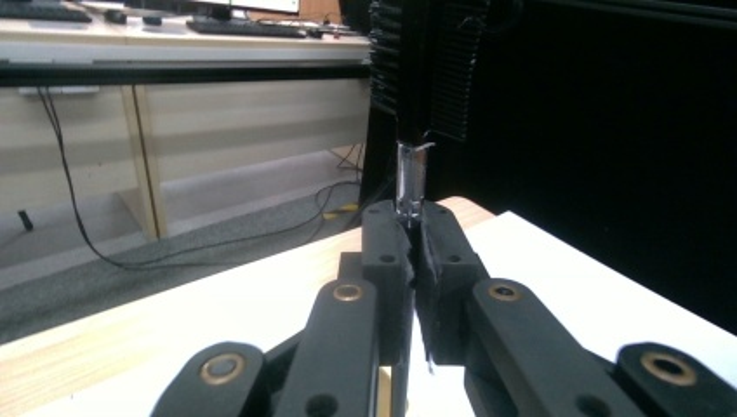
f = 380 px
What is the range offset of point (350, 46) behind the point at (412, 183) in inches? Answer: About 57.4 inches.
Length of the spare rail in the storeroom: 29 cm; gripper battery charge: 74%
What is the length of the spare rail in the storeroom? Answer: 29 cm
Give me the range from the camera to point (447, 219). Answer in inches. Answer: About 3.8 inches.
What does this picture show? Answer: A black robotic gripper holds a dark, bristled object by its shiny stem above a light wooden table with a white sheet on it, with desks and loose cables in the background.
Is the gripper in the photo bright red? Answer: No, it's black.
